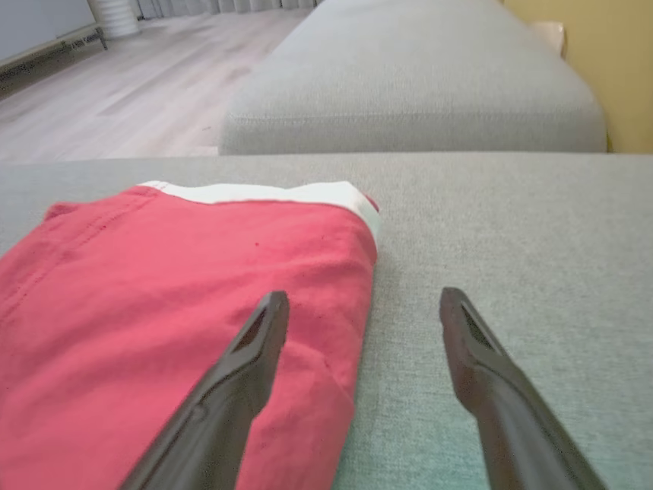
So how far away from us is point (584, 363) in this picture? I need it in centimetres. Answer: 14.7 cm or so.
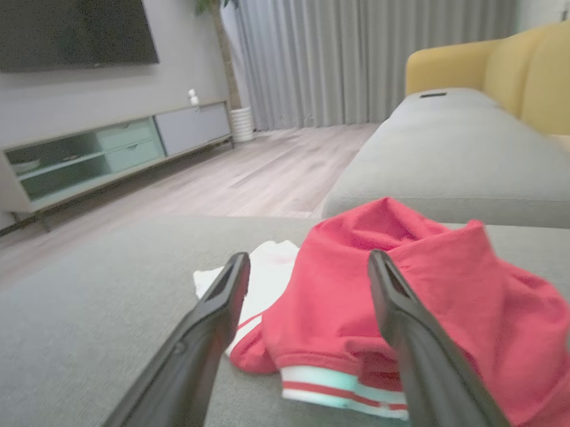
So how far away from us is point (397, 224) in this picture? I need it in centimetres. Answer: 24.3 cm or so.
